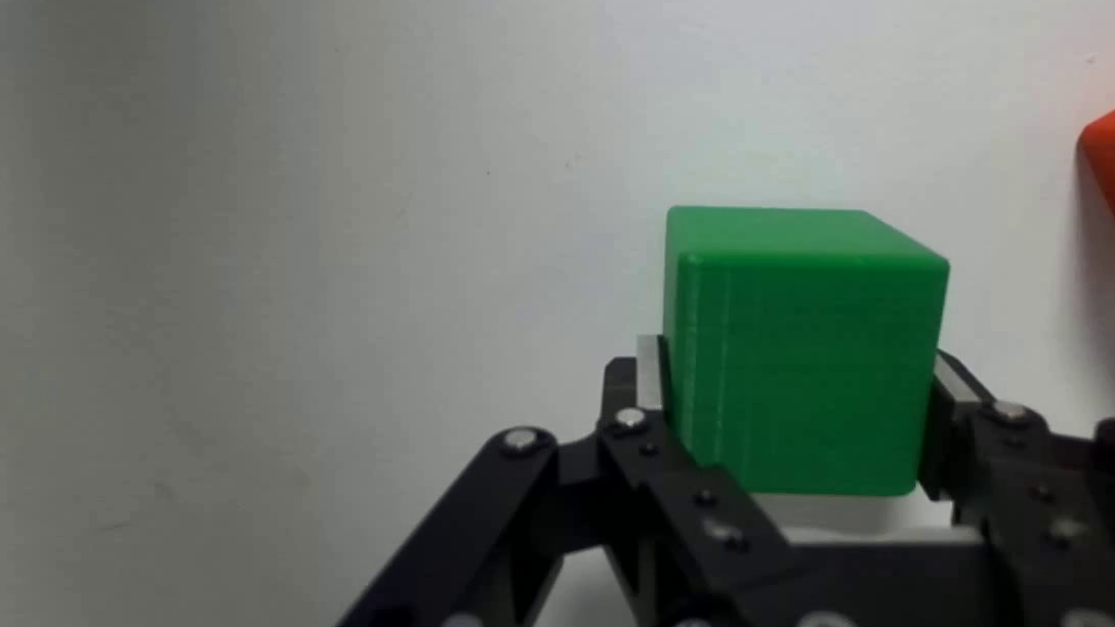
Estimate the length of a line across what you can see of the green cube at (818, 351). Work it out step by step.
Actual span ≈ 5.2 cm
Opposite edges: (668, 347), (934, 355)
Apparent span = √((934 - 668)² + (355 - 347)²) = 266 px
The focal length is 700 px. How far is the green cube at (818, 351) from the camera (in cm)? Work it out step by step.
Distance = focal length · actual span / apparent span = 700 · 5.2 / 266 = 13.7 cm
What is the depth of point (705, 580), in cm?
8.0
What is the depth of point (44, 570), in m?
0.200
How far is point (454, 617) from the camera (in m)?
0.081
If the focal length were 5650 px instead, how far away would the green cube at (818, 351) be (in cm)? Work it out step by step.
Distance = focal length · actual span / apparent span = 5650 · 5.2 / 266 = 110.5 cm
